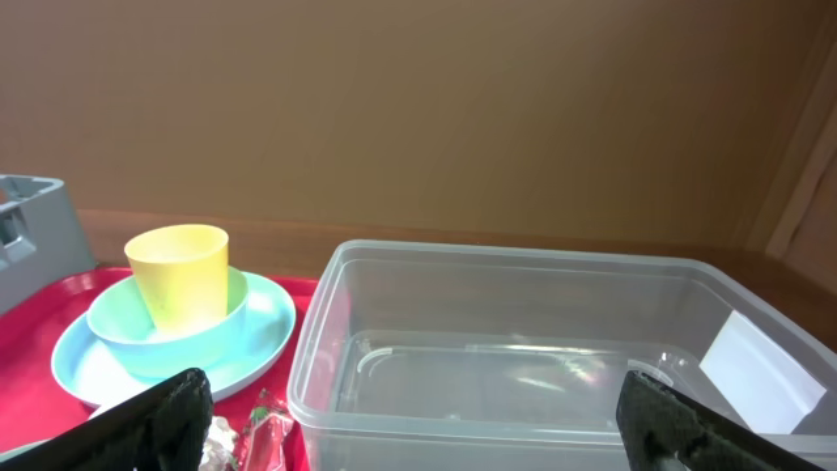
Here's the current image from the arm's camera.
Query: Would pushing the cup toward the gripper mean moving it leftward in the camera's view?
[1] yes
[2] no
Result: [2] no
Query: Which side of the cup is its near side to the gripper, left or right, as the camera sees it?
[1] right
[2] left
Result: [1] right
